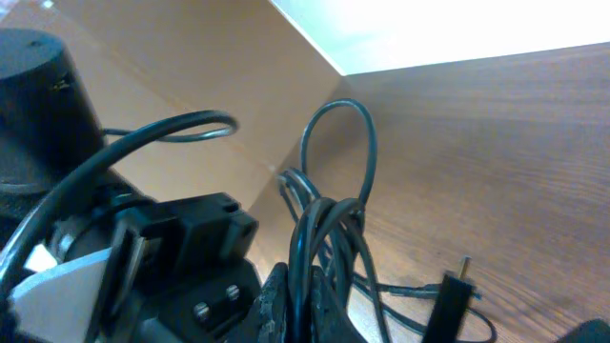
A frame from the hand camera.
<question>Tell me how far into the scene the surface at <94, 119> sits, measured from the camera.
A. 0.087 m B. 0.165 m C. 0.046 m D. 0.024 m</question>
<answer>B</answer>
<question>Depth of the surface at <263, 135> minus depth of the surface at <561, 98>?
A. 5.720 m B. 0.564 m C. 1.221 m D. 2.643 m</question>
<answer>B</answer>
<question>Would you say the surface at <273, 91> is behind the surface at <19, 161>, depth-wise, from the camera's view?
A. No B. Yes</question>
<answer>B</answer>
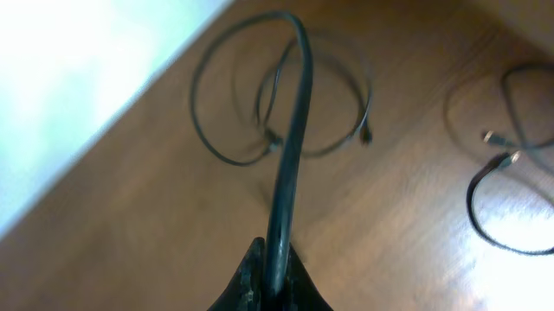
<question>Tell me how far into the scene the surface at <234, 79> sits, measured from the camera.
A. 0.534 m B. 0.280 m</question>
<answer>A</answer>
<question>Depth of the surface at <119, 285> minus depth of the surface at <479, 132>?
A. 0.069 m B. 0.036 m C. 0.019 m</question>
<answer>A</answer>
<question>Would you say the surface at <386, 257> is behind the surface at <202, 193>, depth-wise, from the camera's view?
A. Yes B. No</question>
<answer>B</answer>
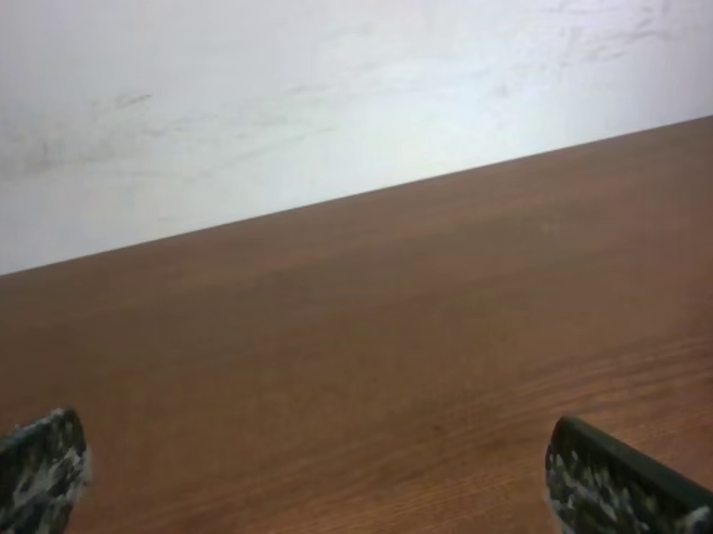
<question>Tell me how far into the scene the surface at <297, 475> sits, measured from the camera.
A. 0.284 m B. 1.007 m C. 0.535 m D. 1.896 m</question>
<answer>A</answer>
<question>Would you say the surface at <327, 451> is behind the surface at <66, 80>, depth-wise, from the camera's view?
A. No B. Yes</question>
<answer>A</answer>
